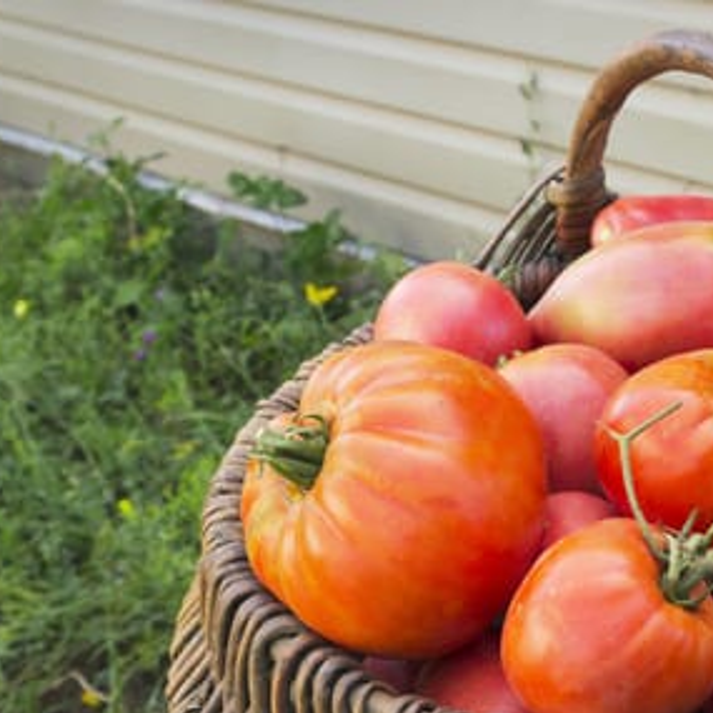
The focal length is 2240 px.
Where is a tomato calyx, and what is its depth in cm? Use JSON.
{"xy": [681, 546], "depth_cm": 74.0}
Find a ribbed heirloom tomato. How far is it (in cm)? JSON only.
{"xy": [396, 499], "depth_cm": 76.6}
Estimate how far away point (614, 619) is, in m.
0.730
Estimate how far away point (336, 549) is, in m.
0.766
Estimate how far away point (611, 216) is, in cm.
100.8
